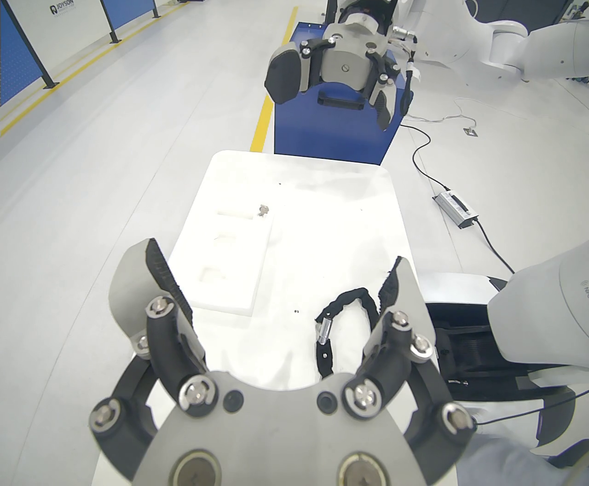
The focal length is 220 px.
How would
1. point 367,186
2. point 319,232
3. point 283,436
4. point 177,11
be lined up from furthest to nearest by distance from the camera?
point 177,11
point 367,186
point 319,232
point 283,436

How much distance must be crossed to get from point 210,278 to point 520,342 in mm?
642

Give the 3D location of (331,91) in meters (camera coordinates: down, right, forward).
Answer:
(-0.463, 0.147, 0.638)

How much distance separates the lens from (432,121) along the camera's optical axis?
2171 millimetres

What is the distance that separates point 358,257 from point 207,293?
0.36 meters

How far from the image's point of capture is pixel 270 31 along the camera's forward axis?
128.91 inches

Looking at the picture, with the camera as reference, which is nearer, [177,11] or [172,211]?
[172,211]

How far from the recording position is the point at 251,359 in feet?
1.35

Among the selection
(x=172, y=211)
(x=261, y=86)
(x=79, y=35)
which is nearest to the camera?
(x=172, y=211)

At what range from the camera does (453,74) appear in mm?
2913

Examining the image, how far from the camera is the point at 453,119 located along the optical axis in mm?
2222

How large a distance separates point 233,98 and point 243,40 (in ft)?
5.85

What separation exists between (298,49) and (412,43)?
0.514ft

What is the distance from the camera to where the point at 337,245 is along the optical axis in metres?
0.57

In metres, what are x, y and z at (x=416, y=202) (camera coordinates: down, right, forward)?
(-0.324, 0.963, 1.554)

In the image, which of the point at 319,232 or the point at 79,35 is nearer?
the point at 319,232

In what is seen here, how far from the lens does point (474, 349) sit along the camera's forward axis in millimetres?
728

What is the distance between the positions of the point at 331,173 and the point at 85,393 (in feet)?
4.22

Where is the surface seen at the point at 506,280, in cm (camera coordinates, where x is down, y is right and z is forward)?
(19.4, 134.7, 124.1)

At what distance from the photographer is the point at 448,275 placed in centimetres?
85.2

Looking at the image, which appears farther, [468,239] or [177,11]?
[177,11]

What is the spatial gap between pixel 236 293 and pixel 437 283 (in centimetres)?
78.2

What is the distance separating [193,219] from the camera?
1.793 feet
